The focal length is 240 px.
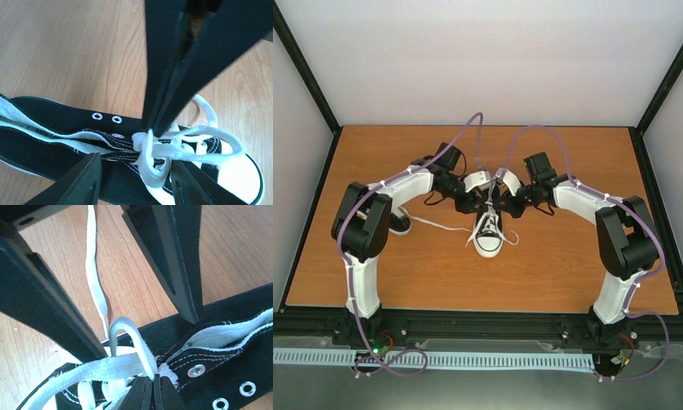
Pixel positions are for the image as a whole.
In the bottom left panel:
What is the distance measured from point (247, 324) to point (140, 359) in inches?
2.67

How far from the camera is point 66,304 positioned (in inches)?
3.50

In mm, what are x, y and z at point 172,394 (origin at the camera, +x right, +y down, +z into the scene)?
(11, 26, 71)

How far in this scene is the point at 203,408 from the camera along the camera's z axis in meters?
0.13

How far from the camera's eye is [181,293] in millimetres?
104

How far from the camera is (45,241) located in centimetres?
27.7

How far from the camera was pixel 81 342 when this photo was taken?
87 mm

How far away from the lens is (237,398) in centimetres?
12.8

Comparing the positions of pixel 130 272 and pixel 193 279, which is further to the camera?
pixel 130 272

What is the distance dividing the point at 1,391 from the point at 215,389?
197mm

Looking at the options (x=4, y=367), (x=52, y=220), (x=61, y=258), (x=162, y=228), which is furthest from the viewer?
(x=52, y=220)

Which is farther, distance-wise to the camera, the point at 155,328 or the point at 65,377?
the point at 155,328

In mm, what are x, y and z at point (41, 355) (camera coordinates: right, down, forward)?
(-88, 44, 224)

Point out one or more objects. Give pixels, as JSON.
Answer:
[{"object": "knot", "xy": [168, 372]}]

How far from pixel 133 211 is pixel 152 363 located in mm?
73

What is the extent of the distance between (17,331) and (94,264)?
0.10m

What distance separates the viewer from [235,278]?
187 millimetres

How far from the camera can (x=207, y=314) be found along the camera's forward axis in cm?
15.1
